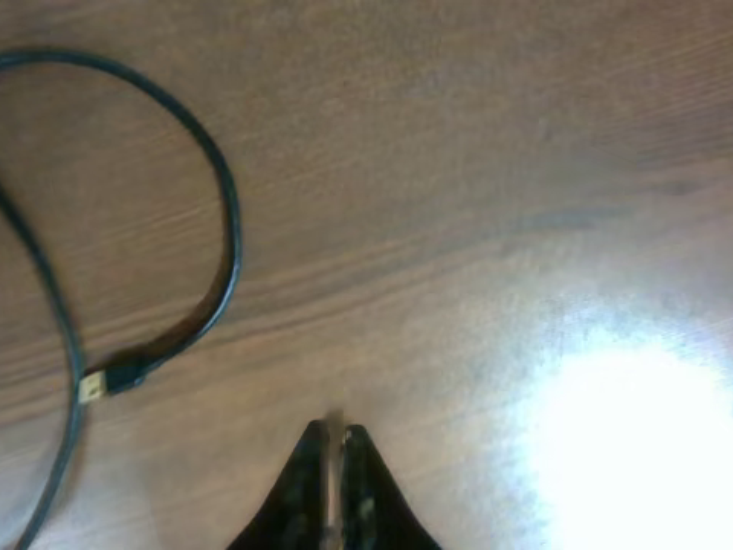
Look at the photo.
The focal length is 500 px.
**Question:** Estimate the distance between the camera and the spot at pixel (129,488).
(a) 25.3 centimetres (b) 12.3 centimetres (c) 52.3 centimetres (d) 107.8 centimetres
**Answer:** (a) 25.3 centimetres

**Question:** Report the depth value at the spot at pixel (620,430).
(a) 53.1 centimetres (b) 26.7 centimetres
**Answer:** (b) 26.7 centimetres

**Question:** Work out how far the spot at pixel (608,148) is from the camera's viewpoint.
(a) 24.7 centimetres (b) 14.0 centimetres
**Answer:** (a) 24.7 centimetres

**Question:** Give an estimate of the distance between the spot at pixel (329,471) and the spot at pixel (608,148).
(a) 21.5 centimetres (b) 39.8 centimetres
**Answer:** (a) 21.5 centimetres

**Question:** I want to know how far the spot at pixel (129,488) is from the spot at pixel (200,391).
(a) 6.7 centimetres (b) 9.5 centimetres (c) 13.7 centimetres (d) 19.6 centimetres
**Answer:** (a) 6.7 centimetres

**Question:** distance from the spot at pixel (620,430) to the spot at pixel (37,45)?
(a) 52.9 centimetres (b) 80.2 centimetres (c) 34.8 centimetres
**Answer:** (c) 34.8 centimetres

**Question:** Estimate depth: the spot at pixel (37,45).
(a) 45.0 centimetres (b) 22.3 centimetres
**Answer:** (b) 22.3 centimetres

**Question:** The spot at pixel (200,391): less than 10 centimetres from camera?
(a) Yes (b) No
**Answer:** (b) No

